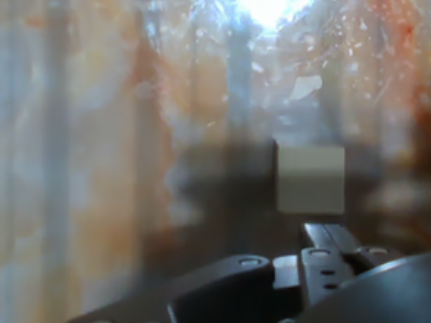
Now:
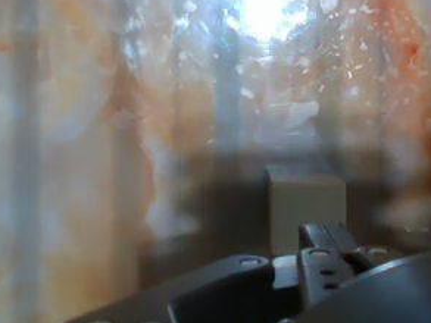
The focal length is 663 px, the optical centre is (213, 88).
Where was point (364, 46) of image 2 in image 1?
[363, 26]
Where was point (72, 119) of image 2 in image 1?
[99, 89]
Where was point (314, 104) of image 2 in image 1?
[317, 78]
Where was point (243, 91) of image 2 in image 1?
[254, 66]
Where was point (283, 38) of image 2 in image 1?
[290, 18]
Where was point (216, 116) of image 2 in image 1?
[229, 88]
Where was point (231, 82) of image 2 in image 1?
[243, 58]
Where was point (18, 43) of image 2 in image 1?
[51, 19]
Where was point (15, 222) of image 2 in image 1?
[46, 181]
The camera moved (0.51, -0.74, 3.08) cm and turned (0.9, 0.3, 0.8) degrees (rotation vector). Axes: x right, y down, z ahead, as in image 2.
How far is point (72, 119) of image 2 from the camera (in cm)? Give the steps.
Match in image 1: (99, 89)
Lens distortion: small
Corrected for the turn = (99, 89) rotated by (-0.9, -0.3, -0.8) degrees = (96, 101)
Disparity in x = 96 − 72 = 24 px
Pixels from centre = 96 − 213 = -117 px
Depth = (focal length × move right − pixels from centre × move ahead) / disparity = (663 × 0.51 − (-117) × 3.08) / 24 = (338.13 − (-360.36)) / 24 = 698.49 / 24 = 29.1 cm
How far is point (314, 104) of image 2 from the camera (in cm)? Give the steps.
Match in image 1: (317, 78)
Lens distortion: small
Corrected for the turn = (317, 78) rotated by (-0.9, -0.3, -0.8) degrees = (313, 87)
Disparity in y = 87 − 104 = -17 px
Pixels from centre = 87 − 88 = -1 px
Depth = (focal length × move down − pixels from centre × move ahead) / disparity = (663 × (-0.74) − (-1) × 3.08) / (-17) = (-490.62 − (-3.08)) / (-17) = -487.54 / (-17) = 28.7 cm
